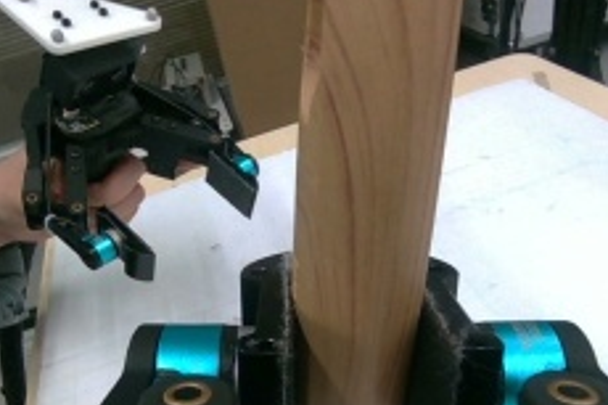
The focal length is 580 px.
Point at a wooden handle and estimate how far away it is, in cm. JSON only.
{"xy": [384, 6], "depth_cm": 6.6}
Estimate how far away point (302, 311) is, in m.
0.09
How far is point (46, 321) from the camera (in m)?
0.45
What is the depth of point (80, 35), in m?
0.30
